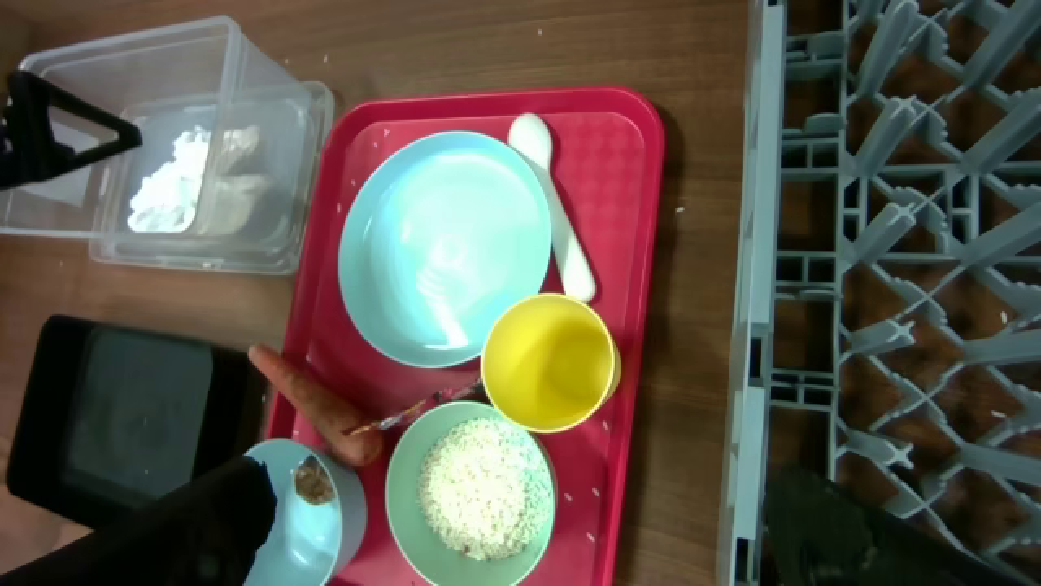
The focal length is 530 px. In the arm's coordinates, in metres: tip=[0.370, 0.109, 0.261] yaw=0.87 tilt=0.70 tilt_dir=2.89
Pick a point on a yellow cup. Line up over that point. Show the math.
Yellow cup: pixel (550, 360)
Spot straight below the gripper: (657, 421)
Gap right in the picture ≈ -0.069 m
Gap up in the picture ≈ 0.040 m
Picture right, in the arm's axes = (cos(yaw), sin(yaw)) = (cos(0.87), sin(0.87)) = (0.645, 0.764)
Picture up, in the arm's axes = (-sin(yaw), cos(yaw)) = (-0.764, 0.645)
Move = gap right × picture right + gap up × picture up = -0.069 × (0.645, 0.764) + 0.040 × (-0.764, 0.645) = (-0.075, -0.027) m
Goal = tip + move = (0.370, 0.109) + (-0.075, -0.027) = (0.295, 0.082) m
Distance to move = √((-0.075)² + (-0.027)²) = 0.080 m
Lined up to begin with (within 0.02 m)? 0.080 ≥ 0.02, so no
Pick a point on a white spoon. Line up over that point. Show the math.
White spoon: pixel (529, 132)
Spot straight below the gripper: (657, 421)
Gap right in the picture ≈ -0.085 m
Gap up in the picture ≈ 0.212 m
Picture right, in the arm's axes = (cos(yaw), sin(yaw)) = (cos(0.87), sin(0.87)) = (0.645, 0.764)
Picture up, in the arm's axes = (-sin(yaw), cos(yaw)) = (-0.764, 0.645)
Move = gap right × picture right + gap up × picture up = -0.085 × (0.645, 0.764) + 0.212 × (-0.764, 0.645) = (-0.217, 0.072) m
Goal = tip + move = (0.370, 0.109) + (-0.217, 0.072) = (0.153, 0.181) m
Distance to move = √((-0.217)² + 0.072²) = 0.229 m
Lined up to begin with (within 0.02 m)? 0.229 ≥ 0.02, so no
